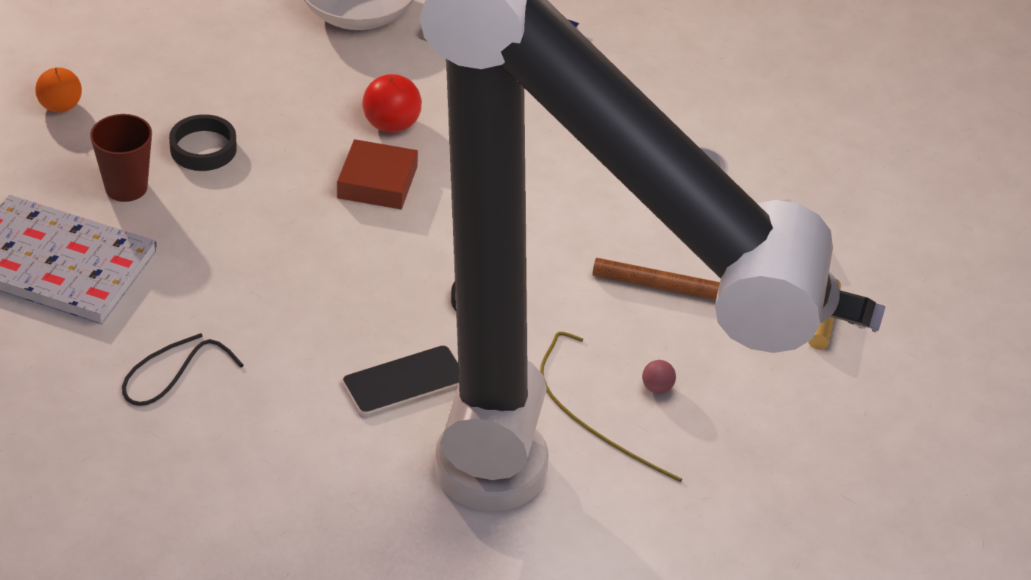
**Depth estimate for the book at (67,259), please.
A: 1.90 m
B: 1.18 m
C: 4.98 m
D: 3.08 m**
D

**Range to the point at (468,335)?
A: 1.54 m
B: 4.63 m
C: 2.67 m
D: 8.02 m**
C

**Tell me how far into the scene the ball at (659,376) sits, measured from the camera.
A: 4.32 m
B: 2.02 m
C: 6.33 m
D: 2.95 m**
D

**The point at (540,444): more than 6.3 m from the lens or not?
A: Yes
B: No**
B

